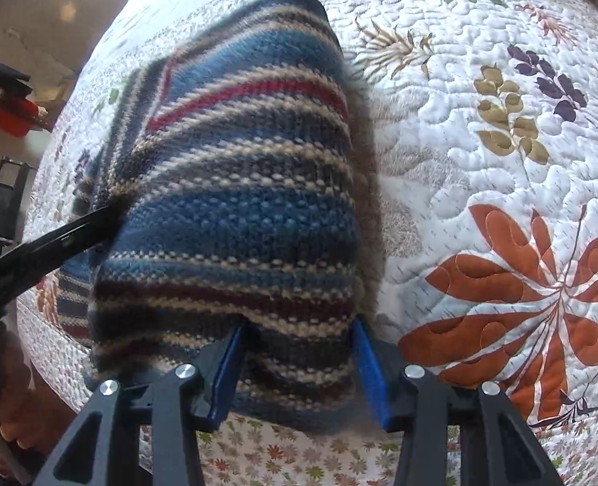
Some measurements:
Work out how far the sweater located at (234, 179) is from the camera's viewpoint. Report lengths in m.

Approximately 0.109 meters.

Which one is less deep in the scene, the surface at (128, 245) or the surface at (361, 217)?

The surface at (128, 245) is the nearer one.

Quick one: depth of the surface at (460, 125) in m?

Its depth is about 0.145 meters.

